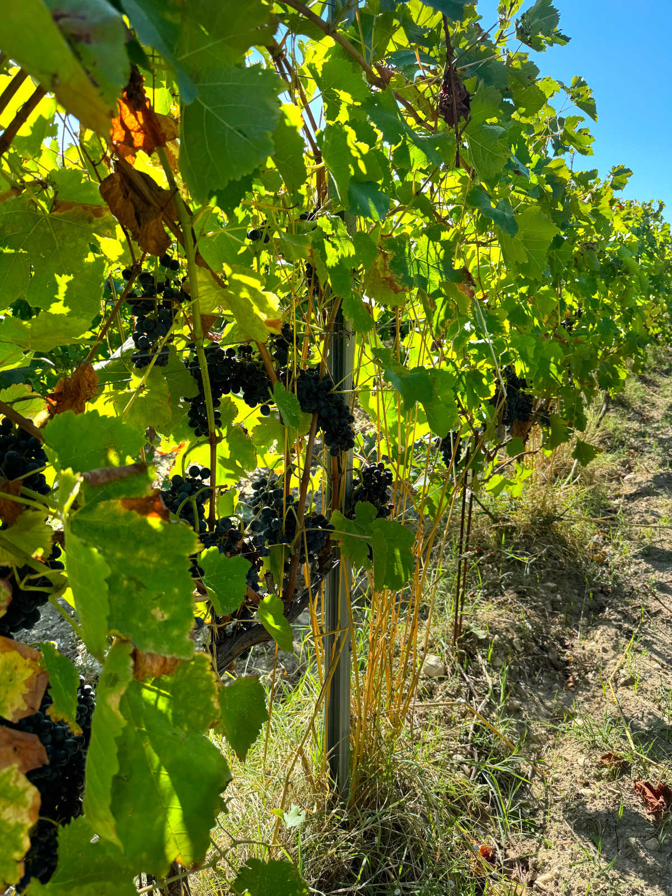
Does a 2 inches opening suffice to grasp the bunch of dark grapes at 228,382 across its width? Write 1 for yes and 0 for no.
0
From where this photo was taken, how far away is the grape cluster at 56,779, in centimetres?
approx. 67.4 centimetres
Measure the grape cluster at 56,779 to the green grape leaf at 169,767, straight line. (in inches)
approx. 9.3 inches
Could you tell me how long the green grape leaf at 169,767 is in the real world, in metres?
approx. 0.123 metres
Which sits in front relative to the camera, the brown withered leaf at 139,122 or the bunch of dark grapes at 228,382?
the brown withered leaf
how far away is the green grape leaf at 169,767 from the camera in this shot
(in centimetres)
approx. 49.0 centimetres
